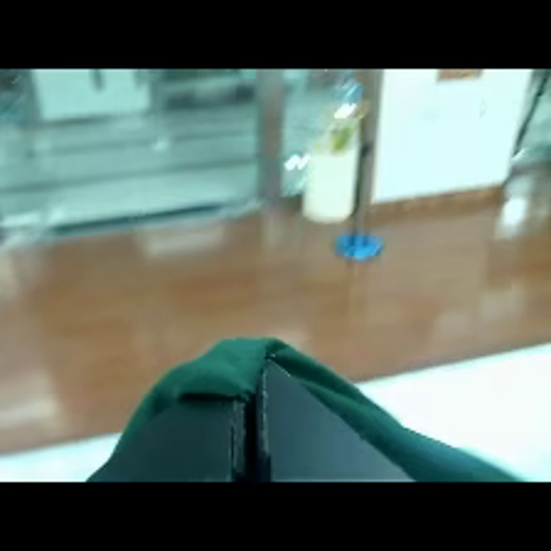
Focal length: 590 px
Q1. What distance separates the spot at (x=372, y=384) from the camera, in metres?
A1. 1.000 metres

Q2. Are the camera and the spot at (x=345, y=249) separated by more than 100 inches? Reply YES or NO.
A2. NO

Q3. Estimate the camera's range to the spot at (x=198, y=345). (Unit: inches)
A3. 42.4 inches

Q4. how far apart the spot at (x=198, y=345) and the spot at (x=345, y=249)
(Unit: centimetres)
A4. 45.1 centimetres

